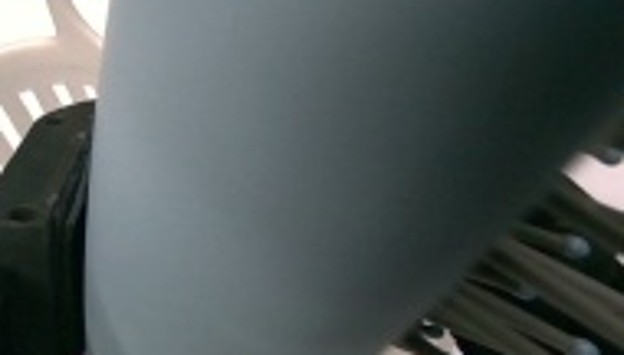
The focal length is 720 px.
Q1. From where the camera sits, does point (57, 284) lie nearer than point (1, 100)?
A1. yes

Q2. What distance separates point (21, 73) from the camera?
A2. 16.0 cm

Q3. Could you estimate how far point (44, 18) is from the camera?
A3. 30.1 cm

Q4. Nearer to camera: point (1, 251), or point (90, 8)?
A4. point (1, 251)

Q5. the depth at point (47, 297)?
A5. 7.5 cm

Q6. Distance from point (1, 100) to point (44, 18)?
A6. 15.6 cm

